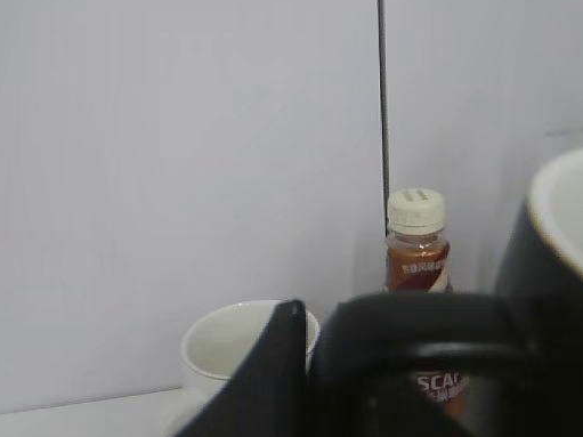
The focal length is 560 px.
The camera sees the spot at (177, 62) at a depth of 36 cm.
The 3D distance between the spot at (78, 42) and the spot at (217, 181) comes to 12 cm.
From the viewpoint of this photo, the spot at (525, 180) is 42 cm away.
